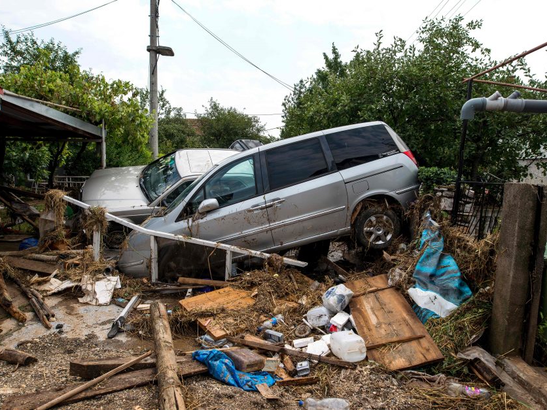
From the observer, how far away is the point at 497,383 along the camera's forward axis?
12.4 feet

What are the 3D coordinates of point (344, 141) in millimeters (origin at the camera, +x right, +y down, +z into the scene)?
(1103, -987, 6460)

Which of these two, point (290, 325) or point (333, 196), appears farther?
point (333, 196)

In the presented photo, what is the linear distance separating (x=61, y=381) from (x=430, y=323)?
3681 mm

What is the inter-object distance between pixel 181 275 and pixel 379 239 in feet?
10.0

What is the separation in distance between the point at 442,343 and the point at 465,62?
264 inches

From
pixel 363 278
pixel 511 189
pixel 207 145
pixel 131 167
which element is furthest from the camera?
pixel 207 145

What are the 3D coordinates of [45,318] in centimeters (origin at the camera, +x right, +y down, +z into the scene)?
(-272, 135, 491)

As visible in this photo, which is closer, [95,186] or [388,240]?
[388,240]

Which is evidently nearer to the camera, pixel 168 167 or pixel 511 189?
pixel 511 189

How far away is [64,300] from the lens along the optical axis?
563 cm

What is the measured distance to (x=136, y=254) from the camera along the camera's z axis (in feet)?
20.5

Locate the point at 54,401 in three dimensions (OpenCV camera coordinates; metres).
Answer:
(-1.68, 1.51, 3.17)

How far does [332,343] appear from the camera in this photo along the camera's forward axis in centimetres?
436

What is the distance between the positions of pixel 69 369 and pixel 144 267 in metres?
2.48

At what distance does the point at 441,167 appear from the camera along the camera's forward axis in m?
8.69

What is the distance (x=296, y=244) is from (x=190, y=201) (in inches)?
67.4

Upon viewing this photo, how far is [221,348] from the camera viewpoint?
4261 mm

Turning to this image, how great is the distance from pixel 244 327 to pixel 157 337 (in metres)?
1.05

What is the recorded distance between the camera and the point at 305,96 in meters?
13.2

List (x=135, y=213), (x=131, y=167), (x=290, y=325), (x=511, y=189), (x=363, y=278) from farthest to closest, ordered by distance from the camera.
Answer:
(x=131, y=167) > (x=135, y=213) > (x=363, y=278) > (x=290, y=325) > (x=511, y=189)

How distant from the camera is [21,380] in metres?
3.70

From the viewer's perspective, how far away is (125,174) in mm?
8658
